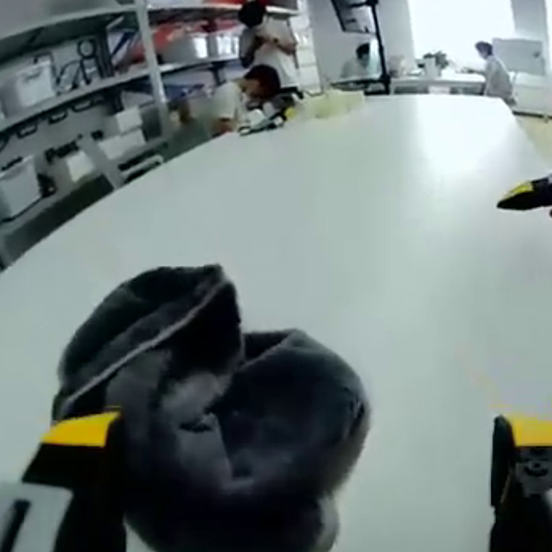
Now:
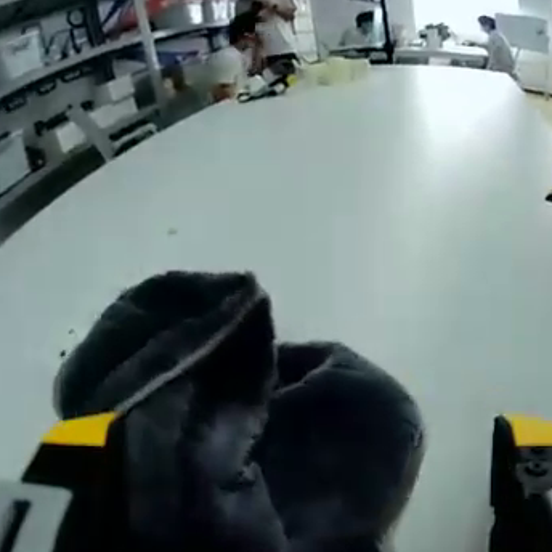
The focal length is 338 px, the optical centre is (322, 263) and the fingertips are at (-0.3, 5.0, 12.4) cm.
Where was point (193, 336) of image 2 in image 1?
[172, 315]
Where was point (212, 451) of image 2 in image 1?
[179, 400]
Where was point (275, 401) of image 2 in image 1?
[238, 374]
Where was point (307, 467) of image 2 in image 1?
[259, 424]
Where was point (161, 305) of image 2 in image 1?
[152, 295]
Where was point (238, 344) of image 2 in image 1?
[207, 321]
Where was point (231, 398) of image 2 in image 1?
[202, 367]
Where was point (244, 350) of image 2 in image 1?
[213, 328]
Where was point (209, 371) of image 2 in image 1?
[183, 341]
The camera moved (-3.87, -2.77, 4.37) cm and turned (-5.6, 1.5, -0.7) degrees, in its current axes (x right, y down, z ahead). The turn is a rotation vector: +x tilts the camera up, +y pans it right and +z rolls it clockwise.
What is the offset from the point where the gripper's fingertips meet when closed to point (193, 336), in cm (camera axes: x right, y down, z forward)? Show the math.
In image 1: (172, 315)
Lens distortion: significant, but it mostly cancels in the depth
Without the rotation = (172, 315) rotated by (5.6, -1.5, 0.7) degrees = (162, 280)
Parallax in y = 280 - 336 = -56 px
Pixels from centre = 280 - 263 = 17 px
Depth = (focal length * move down - pixels from centre * move ahead) / parallax = (338 * (-2.77) - 17 * 4.37) / (-56) = (-936.26 - 74.29) / (-56) = -1010.55 / (-56) = 18.0 cm
Right of the camera ≈ -7.4 cm
Down from the camera ≈ 4.2 cm
From the fingertips = (right, down, depth) - fingertips = (-7.4, 4.2, 18.0) - (-0.3, 5.0, 12.4) = (-7.1, -0.8, 5.6) cm
Would closing now pinch that exact spot? no
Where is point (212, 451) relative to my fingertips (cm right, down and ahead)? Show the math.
In image 1: (179, 400)
Lens distortion: too large to triangulate
Estimated depth ≈ 14.1 cm
Right of the camera ≈ -5.4 cm
Down from the camera ≈ 9.3 cm
From the fingertips = (right, down, depth) - fingertips = (-5.4, 9.3, 14.1) - (-0.3, 5.0, 12.4) = (-5.1, 4.3, 1.7) cm
Would closing now pinch that exact spot? no
